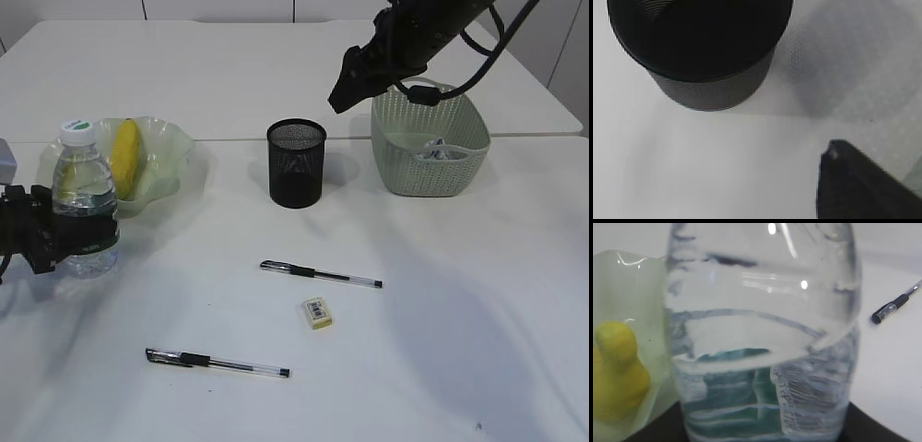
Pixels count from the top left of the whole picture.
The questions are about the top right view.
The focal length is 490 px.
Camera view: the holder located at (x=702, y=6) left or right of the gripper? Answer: Hmm, right.
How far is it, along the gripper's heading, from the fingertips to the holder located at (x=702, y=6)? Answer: 20.4 cm more.
